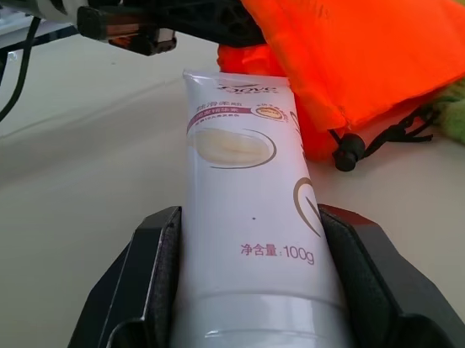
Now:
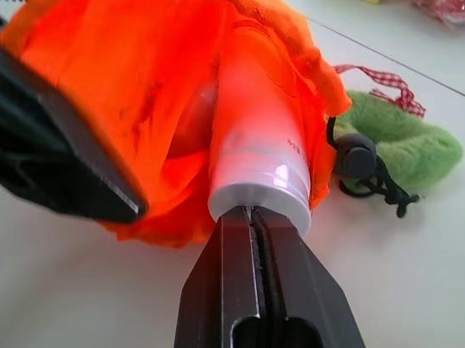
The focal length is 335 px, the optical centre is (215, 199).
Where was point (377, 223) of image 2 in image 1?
out of view
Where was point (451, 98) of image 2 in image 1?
out of view
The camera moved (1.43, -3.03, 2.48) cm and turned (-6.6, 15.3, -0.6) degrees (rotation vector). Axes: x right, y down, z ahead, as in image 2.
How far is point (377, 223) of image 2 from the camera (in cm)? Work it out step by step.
Same point in image 1: out of view, so can't triangulate
Depth ≈ 14.6 cm
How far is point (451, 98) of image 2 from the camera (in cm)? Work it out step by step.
Same point in image 1: out of view, so can't triangulate
Depth ≈ 21.7 cm
